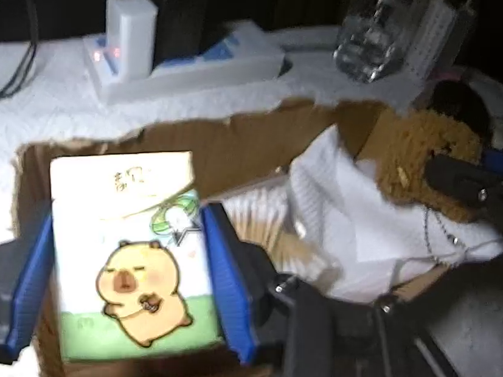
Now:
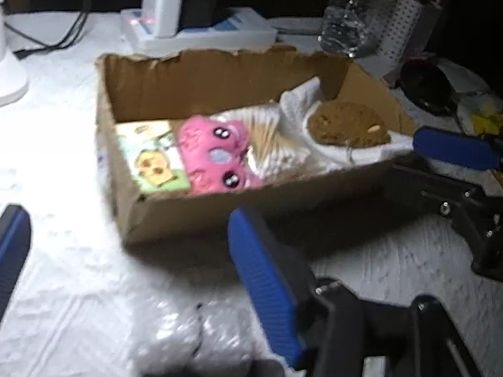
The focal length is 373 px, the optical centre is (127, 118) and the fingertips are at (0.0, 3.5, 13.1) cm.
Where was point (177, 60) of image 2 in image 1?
[140, 141]
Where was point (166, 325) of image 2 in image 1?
out of view
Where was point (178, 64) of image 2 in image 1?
[142, 145]
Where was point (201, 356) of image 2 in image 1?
out of view
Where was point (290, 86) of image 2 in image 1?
[303, 145]
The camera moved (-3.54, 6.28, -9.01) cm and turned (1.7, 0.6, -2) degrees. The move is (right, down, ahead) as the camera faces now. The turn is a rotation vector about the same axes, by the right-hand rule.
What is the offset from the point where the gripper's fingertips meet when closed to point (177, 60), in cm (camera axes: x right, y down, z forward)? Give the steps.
Match in image 1: (140, 141)
Lens distortion: small
With the camera's turn undone = (140, 141) rotated by (-1.7, -0.6, 2) degrees = (135, 152)
Shift in y = 152 - 60 = 92 px
Pixels from centre = 152 - 118 = 34 px
Depth = (focal length * move down - pixels from centre * move ahead) / shift = (373 * 6.28 - 34 * (-9.01)) / 92 = (2342.44 - (-306.34)) / 92 = 2648.78 / 92 = 28.8 cm
Right of the camera ≈ 4.0 cm
Down from the camera ≈ -4.6 cm
From the fingertips = (right, down, depth) - fingertips = (4.0, -4.6, 28.8) - (0.0, 3.5, 13.1) = (4.0, -8.1, 15.7) cm
Is that point where the fingertips would close? no
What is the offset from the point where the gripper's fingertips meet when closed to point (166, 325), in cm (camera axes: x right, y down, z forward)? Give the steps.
Match in image 1: out of view, so can't triangulate
Depth by eye ≈ 16.1 cm
Right of the camera ≈ 1.9 cm
Down from the camera ≈ 10.1 cm
From the fingertips = (right, down, depth) - fingertips = (1.9, 10.1, 16.1) - (0.0, 3.5, 13.1) = (1.9, 6.6, 3.0) cm
Is that point where the fingertips would close? no
